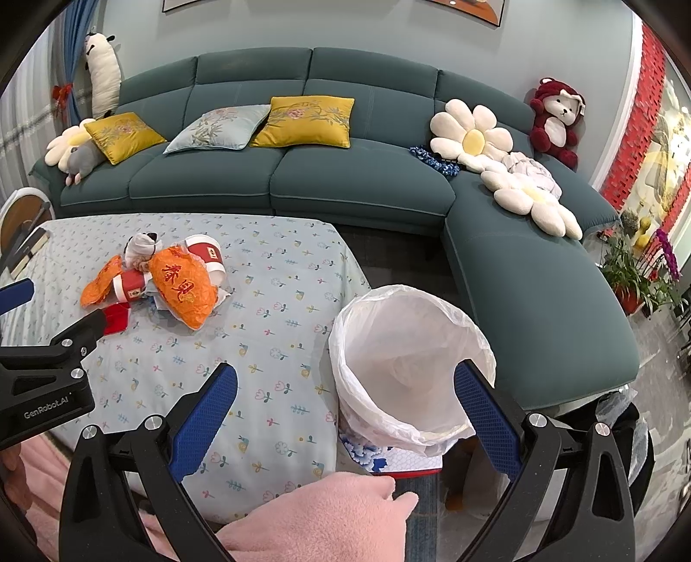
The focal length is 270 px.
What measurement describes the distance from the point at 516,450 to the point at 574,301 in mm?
807

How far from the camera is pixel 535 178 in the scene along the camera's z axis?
107.6 centimetres

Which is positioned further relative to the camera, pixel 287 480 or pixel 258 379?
pixel 258 379

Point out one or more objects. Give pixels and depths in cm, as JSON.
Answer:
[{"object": "white bag", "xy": [406, 363], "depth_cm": 56.0}, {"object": "big orange wrapper", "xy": [186, 289], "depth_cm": 35.0}]

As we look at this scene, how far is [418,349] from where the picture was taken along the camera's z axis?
1.717 ft

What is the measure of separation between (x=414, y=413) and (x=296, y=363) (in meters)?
0.282

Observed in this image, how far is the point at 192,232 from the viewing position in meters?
0.530

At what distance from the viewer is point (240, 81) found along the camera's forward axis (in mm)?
1087

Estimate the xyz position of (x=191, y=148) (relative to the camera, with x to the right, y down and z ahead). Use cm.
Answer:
(-69.2, -63.1, 91.4)

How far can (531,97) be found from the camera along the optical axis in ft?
3.741

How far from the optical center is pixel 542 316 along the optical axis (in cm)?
53.8

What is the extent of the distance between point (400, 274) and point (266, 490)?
103.8cm

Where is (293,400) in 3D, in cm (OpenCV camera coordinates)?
(-7.0, 14.5, 32.6)

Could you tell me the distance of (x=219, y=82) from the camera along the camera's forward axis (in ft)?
3.508

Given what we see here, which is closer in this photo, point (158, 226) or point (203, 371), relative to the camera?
point (203, 371)

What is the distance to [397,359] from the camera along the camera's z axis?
0.563 meters

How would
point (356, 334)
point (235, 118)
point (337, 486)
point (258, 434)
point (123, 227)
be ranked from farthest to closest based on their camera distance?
point (235, 118) > point (123, 227) > point (356, 334) > point (258, 434) > point (337, 486)

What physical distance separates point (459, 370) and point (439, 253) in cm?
127.5
